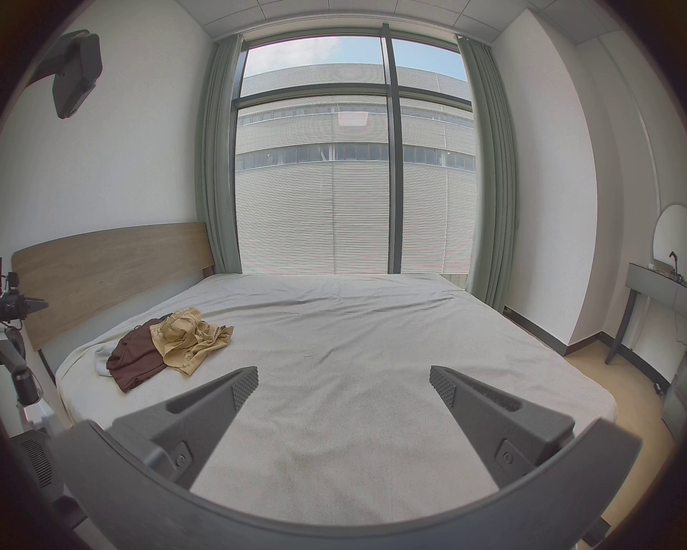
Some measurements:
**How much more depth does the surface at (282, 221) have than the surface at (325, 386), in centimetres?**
Approx. 108 centimetres.

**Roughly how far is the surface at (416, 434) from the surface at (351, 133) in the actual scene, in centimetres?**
Approx. 183 centimetres.

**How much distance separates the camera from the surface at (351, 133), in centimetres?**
Approx. 133 centimetres.

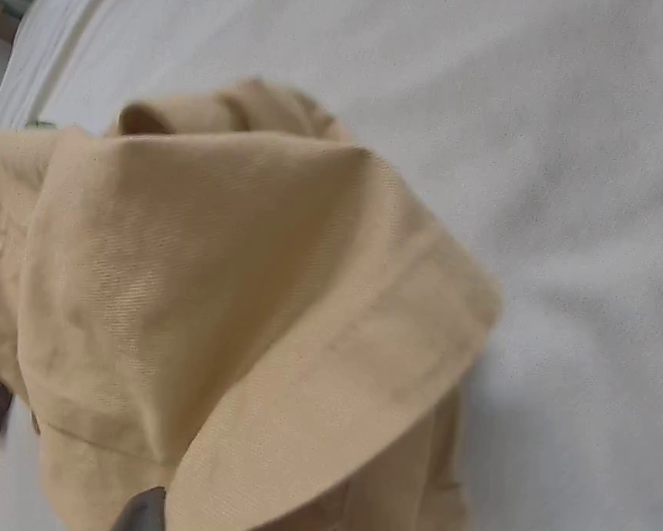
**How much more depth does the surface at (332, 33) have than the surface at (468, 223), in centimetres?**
Approx. 6 centimetres.

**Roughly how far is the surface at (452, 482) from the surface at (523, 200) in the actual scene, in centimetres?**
Approx. 10 centimetres.

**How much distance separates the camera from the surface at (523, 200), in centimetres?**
Approx. 15 centimetres.

